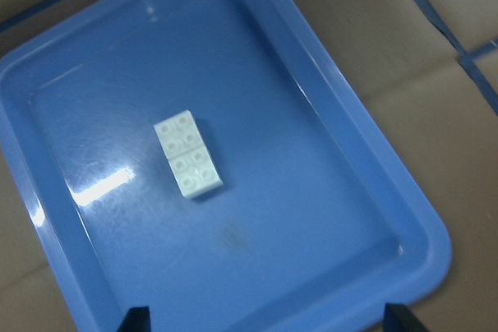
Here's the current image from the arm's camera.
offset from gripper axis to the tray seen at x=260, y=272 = 1 cm to the right and 3 cm down.
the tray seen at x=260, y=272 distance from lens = 30 cm.
